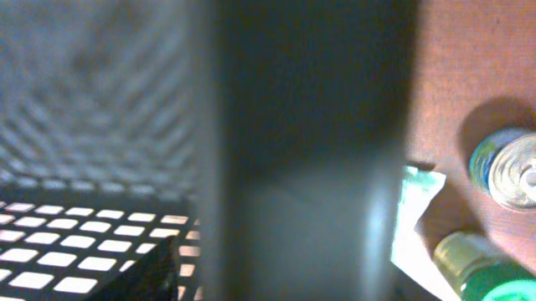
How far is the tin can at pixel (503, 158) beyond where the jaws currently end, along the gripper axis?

6.1in

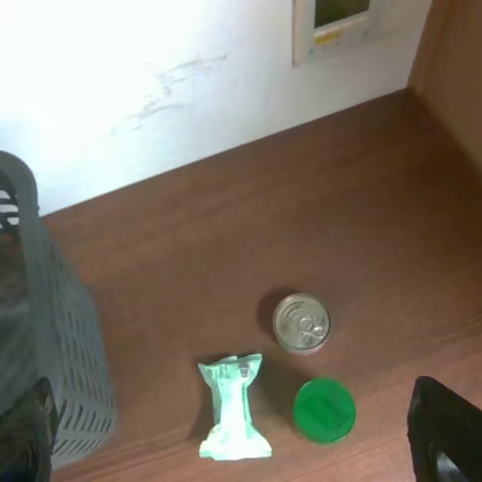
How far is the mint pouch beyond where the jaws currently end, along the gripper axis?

11.2in

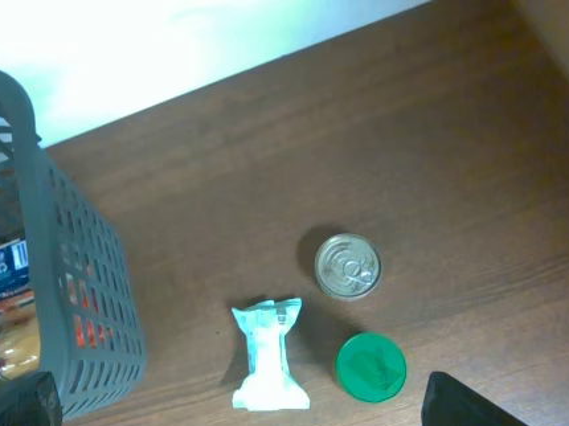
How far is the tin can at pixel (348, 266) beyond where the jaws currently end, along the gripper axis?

14.3in

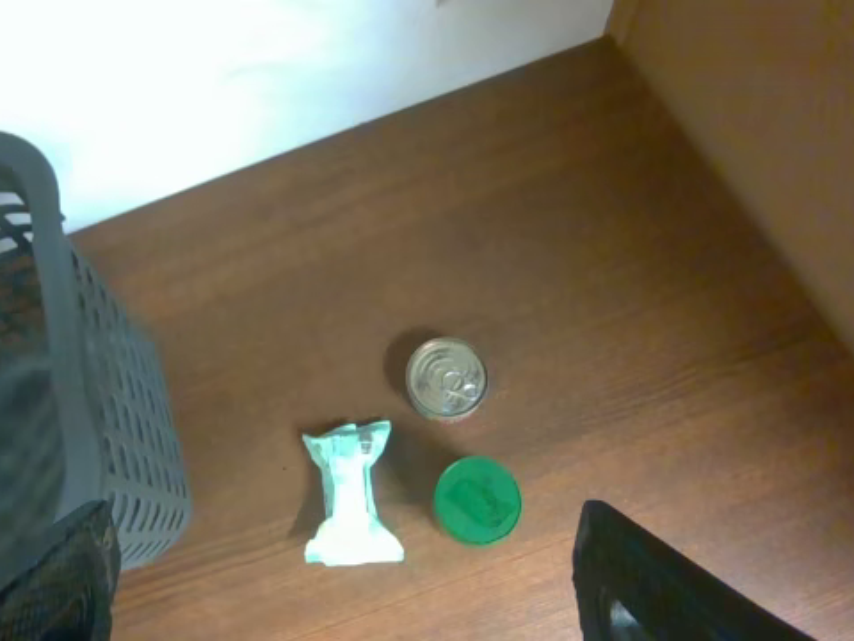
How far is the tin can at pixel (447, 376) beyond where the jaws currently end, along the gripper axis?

15.4in

